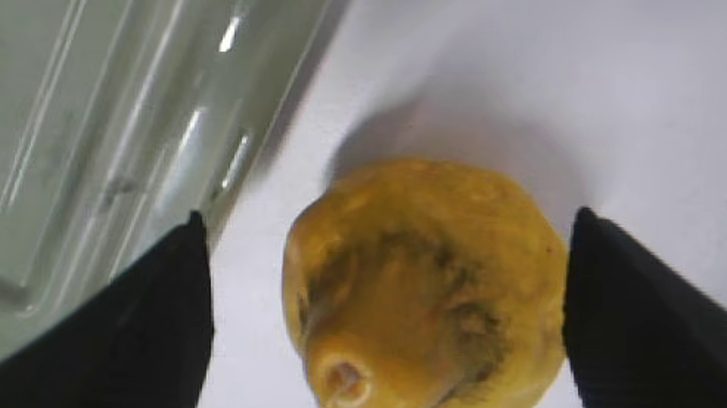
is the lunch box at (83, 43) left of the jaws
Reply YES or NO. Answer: YES
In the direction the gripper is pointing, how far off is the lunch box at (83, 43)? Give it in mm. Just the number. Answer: 104
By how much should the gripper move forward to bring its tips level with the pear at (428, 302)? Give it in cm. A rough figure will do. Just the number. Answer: 3
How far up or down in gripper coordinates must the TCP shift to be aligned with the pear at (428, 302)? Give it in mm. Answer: 31 down
